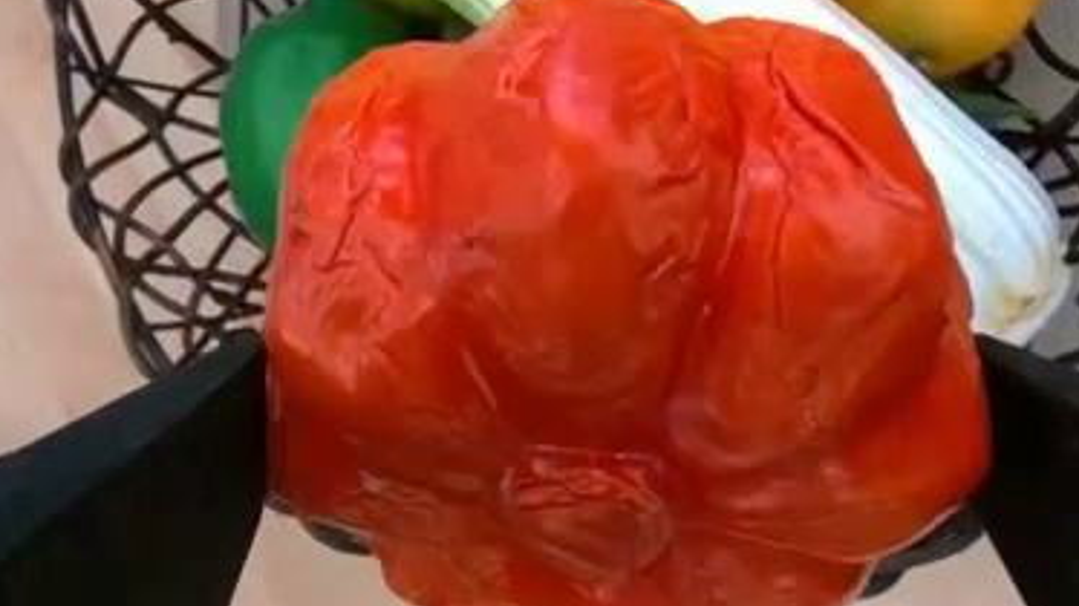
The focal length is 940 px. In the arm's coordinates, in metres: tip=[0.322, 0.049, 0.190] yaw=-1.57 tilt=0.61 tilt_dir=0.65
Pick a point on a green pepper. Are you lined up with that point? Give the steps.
Green pepper: at (307, 41)
Spot straight below the gripper: (626, 372)
Gap right in the image ≈ -0.124 m
Gap up in the image ≈ 0.083 m
Image right, in the arm's axes = (cos(yaw), sin(yaw)) = (cos(-1.57), sin(-1.57)) = (0.001, -1.000)
Image up, in the arm's axes = (-sin(yaw), cos(yaw)) = (1.000, 0.001)
Move = gap right × image right + gap up × image up = -0.124 × (0.001, -1.000) + 0.083 × (1.000, 0.001) = (0.083, 0.124) m
Goal = tip + move = (0.322, 0.049) + (0.083, 0.124) = (0.405, 0.173) m
Distance to move = √(0.083² + 0.124²) = 0.149 m
Lined up (within 0.02 m)? 0.149 ≥ 0.02, so no
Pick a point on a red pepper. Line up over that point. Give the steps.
Red pepper: at (630, 402)
Spot straight below the gripper: (626, 372)
Gap right in the image ≈ 0.008 m
Gap up in the image ≈ -0.001 m
Image right, in the arm's axes = (cos(yaw), sin(yaw)) = (cos(-1.57), sin(-1.57)) = (0.001, -1.000)
Image up, in the arm's axes = (-sin(yaw), cos(yaw)) = (1.000, 0.001)
Move = gap right × image right + gap up × image up = 0.008 × (0.001, -1.000) + (-0.001) × (1.000, 0.001) = (-0.001, -0.008) m
Goal = tip + move = (0.322, 0.049) + (-0.001, -0.008) = (0.321, 0.041) m
Distance to move = √((-0.001)² + (-0.008)²) = 0.008 m
Lined up before the move (within 0.02 m)? 0.008 < 0.02, so yes
